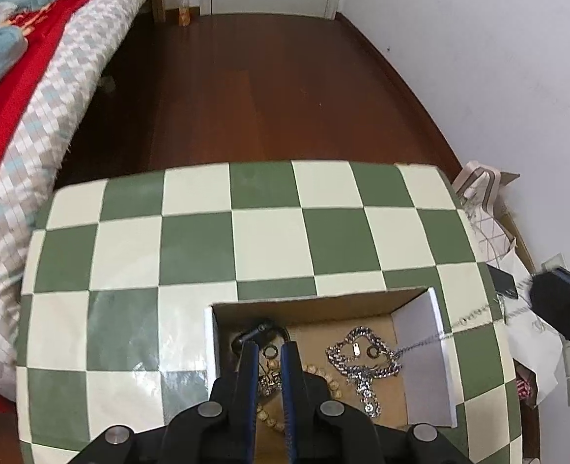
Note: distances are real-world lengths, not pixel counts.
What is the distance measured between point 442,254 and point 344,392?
206 mm

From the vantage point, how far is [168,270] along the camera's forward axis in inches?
10.82

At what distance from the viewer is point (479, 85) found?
0.832 m

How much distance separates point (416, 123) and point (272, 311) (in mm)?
1331

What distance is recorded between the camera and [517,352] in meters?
0.496

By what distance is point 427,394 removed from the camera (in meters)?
0.210

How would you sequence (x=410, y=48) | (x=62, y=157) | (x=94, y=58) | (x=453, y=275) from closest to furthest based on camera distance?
(x=453, y=275) < (x=62, y=157) < (x=94, y=58) < (x=410, y=48)

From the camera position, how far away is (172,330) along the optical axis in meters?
0.247

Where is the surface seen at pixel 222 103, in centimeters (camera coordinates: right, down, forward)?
(-23.5, -51.3, 109.7)

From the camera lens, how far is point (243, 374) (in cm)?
9.4

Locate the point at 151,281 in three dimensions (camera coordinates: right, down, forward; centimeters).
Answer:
(-12.8, 4.5, 26.6)

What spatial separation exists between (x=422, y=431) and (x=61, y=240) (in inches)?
14.12

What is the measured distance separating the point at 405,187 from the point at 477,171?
0.427 meters

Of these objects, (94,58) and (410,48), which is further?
(410,48)

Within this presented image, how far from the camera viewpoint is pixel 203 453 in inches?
2.34

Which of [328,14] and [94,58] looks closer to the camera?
[94,58]

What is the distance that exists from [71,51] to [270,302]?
0.721m

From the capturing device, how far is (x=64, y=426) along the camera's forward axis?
17.8 cm

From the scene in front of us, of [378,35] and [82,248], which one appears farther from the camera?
[378,35]

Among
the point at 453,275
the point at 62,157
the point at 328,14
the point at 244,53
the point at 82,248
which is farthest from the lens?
the point at 328,14

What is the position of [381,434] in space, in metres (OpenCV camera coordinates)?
(0.028, 0.055, 0.067)

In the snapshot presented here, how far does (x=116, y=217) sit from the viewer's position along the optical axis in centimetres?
29.5

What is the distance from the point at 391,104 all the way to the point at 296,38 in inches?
28.51
